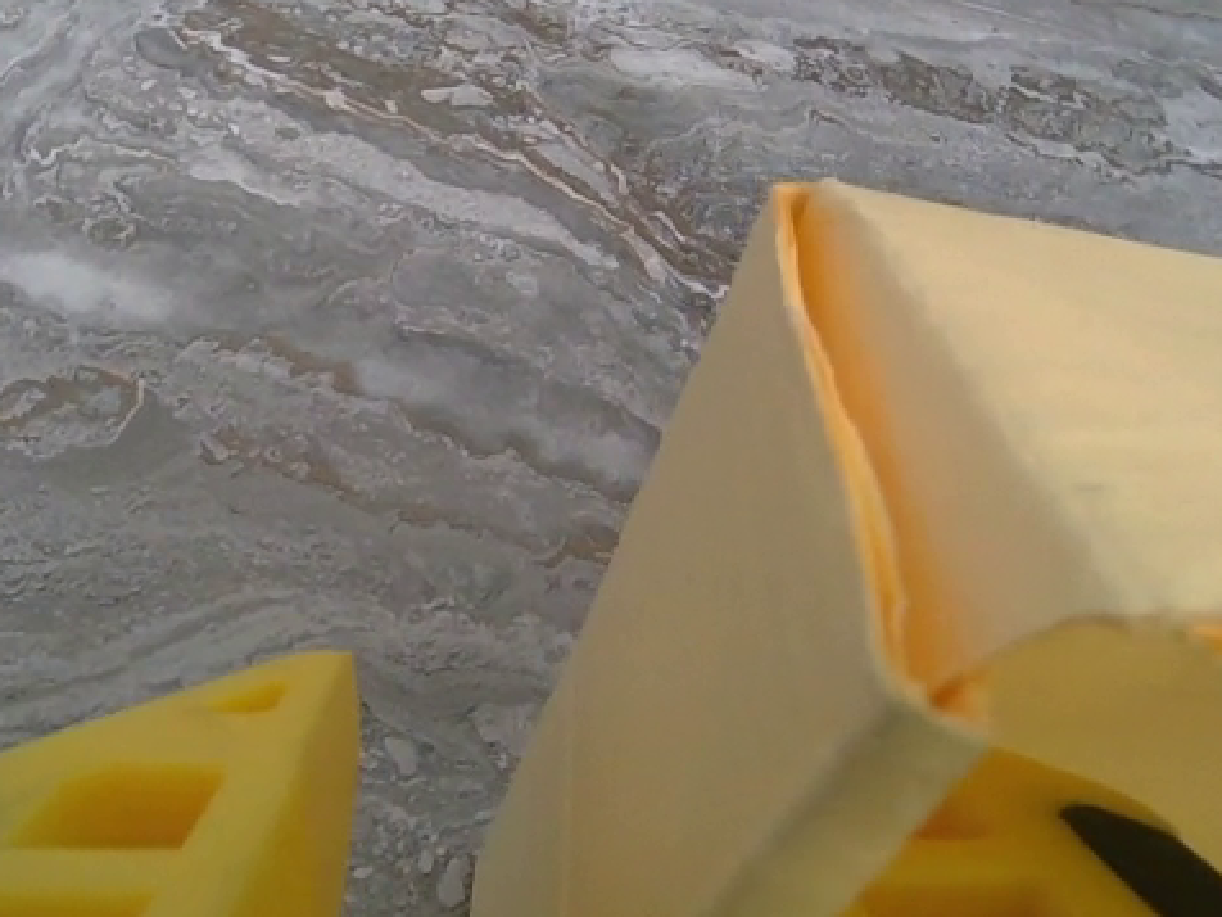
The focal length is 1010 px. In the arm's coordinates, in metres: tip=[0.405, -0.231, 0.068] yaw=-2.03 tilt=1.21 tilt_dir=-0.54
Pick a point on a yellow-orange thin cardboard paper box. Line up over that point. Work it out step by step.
Yellow-orange thin cardboard paper box: at (969, 499)
Going straight down, the gripper lands at: (418, 859)
Offset right in the image ≈ 0.012 m
Offset up in the image ≈ -0.009 m (as if seen from straight overhead; perspective puts the point's pixel above the landing spot)
Image right, in the arm's axes = (cos(yaw), sin(yaw)) = (cos(-2.03), sin(-2.03)) = (-0.443, -0.896)
Image up, in the arm's axes = (-sin(yaw), cos(yaw)) = (0.896, -0.443)
Move = offset right × image right + offset up × image up = 0.012 × (-0.443, -0.896) + (-0.009) × (0.896, -0.443) = (-0.013, -0.007) m
Goal = tip + move = (0.405, -0.231) + (-0.013, -0.007) = (0.392, -0.238) m
Distance to move = √((-0.013)² + (-0.007)²) = 0.015 m
Already lined up (within 0.02 m)? 0.015 < 0.02, so yes
